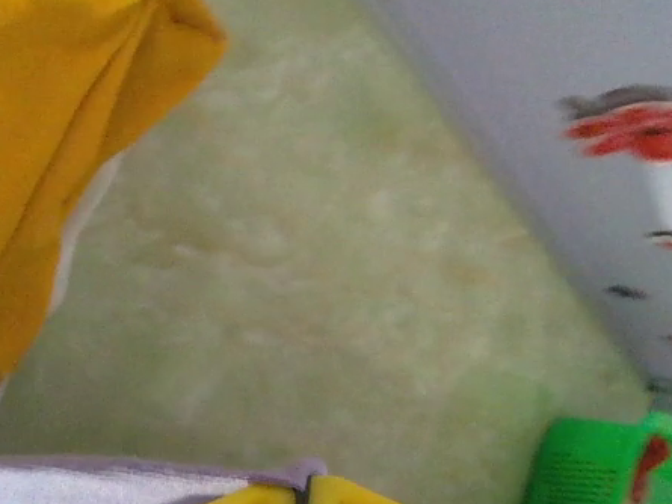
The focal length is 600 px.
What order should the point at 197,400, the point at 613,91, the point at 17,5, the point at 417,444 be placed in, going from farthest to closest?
the point at 417,444 > the point at 613,91 > the point at 197,400 > the point at 17,5

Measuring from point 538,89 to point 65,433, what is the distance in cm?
37.6

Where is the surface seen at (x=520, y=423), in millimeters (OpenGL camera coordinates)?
(182, -170, -591)

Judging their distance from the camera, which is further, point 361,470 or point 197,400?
point 361,470

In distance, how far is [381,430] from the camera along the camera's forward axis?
43.8cm

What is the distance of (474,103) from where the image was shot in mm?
474

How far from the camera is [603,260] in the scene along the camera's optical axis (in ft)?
2.061

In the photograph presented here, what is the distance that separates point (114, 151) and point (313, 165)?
160 mm

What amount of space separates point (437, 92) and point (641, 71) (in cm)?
12.9

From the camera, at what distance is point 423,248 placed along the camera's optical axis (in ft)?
1.472

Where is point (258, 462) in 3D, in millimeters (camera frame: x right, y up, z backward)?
(-48, -130, -357)

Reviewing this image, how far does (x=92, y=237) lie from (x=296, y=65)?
0.154 meters

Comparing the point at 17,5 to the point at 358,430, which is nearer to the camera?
the point at 17,5

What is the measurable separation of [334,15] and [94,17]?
0.196m

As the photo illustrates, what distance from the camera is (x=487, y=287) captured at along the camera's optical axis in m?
0.516

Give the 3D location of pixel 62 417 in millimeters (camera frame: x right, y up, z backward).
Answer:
(-130, -78, -268)

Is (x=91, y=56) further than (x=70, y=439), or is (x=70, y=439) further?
(x=70, y=439)

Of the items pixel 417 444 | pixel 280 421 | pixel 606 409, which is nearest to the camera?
pixel 280 421

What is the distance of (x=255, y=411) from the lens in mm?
352

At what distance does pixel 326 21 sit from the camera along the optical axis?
1.175 ft

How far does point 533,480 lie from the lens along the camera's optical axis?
61.2 cm

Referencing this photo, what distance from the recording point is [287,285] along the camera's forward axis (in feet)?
1.177

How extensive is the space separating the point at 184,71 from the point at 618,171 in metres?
0.378
